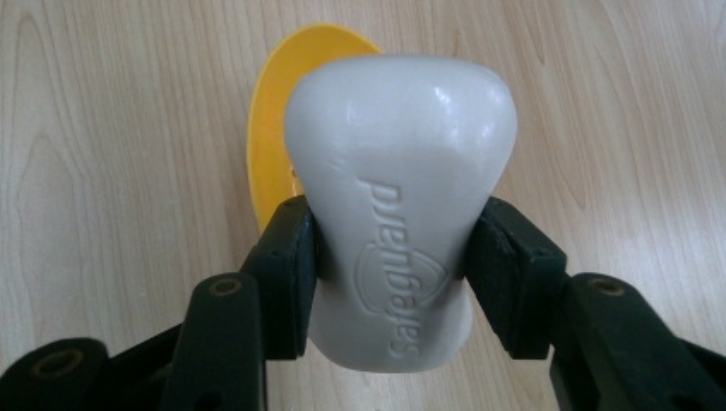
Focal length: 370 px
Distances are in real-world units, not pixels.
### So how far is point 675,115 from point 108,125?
35.5 cm

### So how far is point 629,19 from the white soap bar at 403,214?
29.4 cm

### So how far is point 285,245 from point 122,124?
15.2 cm

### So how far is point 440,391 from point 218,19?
22.9 cm

